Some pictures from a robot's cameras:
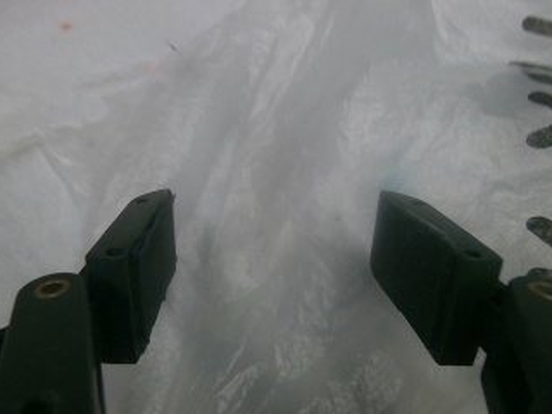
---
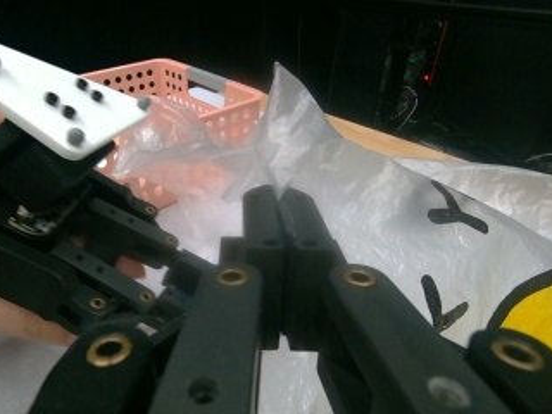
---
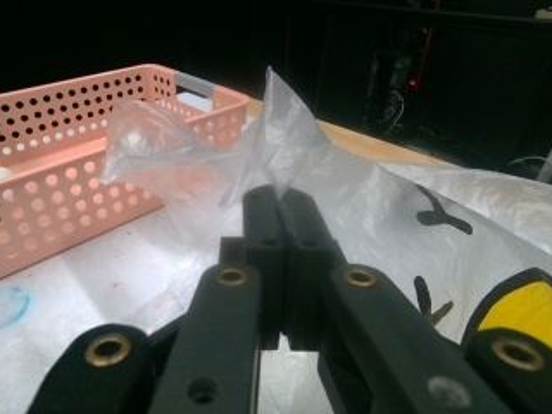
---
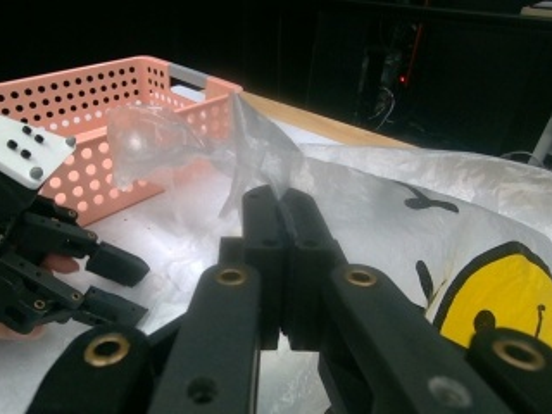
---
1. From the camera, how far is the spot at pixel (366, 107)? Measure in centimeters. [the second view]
About 166.8 centimeters.
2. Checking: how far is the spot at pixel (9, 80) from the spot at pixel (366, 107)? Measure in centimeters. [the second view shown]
The distance is about 166.9 centimeters.
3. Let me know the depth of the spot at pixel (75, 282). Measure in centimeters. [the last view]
Looks like 26.7 centimeters.
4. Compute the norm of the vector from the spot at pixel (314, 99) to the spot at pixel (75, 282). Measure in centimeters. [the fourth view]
Roughly 147.6 centimeters.
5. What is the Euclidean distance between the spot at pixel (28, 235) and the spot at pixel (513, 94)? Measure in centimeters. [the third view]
approx 171.5 centimeters
